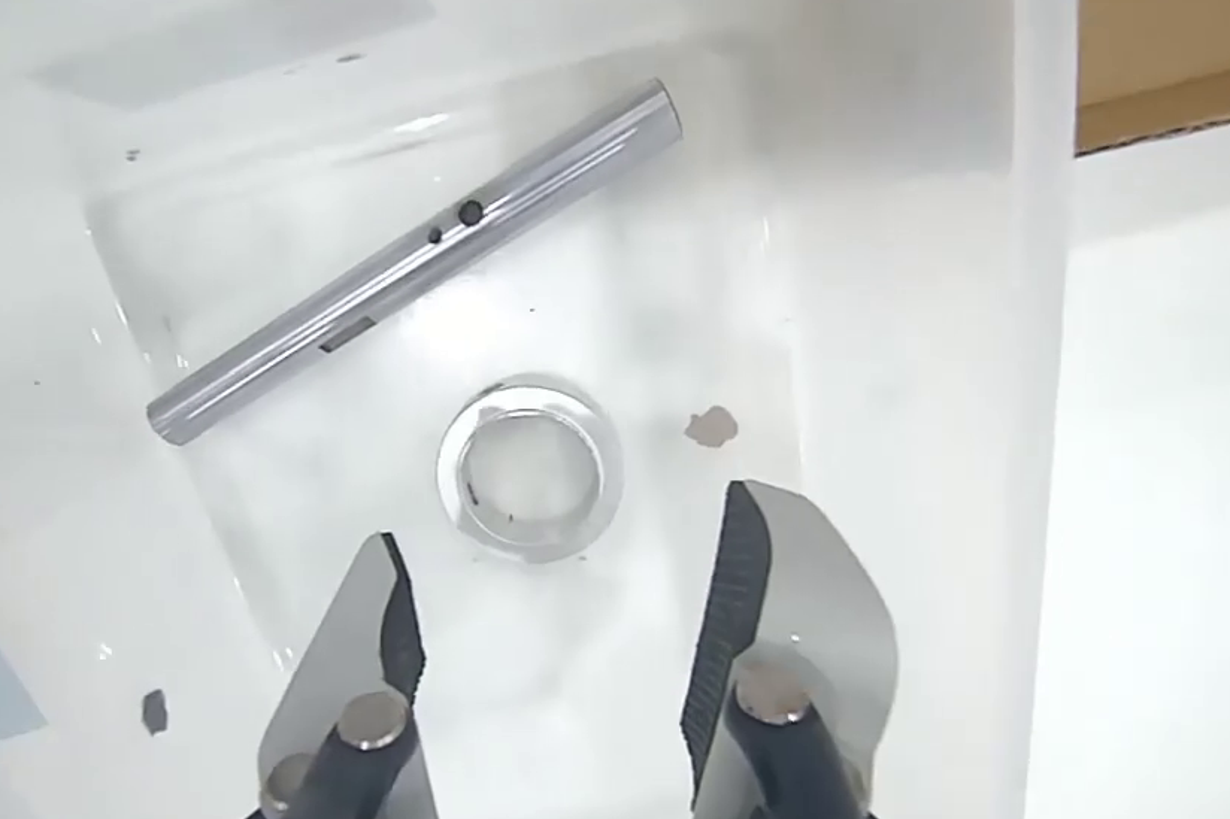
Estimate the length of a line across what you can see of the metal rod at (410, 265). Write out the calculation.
Real size ≈ 16.1 cm
Opposite edges: (151, 426), (672, 105)
Size in the image = √((672 - 151)² + (426 - 105)²) = 612 px
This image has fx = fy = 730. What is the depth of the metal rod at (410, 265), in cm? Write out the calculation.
Depth = focal length · real size / size in the image = 730 · 16.1 / 612 = 19.2 cm
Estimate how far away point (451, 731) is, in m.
0.24
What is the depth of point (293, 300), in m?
0.19
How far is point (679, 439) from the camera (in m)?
0.20
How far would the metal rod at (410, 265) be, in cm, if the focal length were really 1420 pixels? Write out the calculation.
Depth = focal length · real size / size in the image = 1420 · 16.1 / 612 = 37.4 cm
